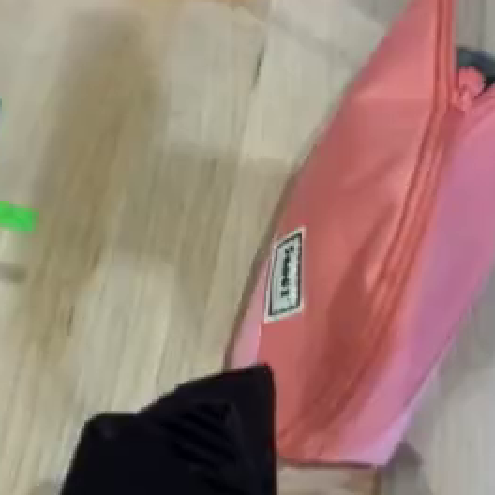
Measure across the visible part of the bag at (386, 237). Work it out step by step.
Actual size ≈ 17.5 cm
Edge pixels: (286, 460), (464, 65)
Apparent size = √((464 − 286)² + (460 − 65)²) = 433 px
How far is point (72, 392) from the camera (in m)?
0.273
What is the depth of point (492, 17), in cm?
43.5
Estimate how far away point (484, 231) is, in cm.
30.1
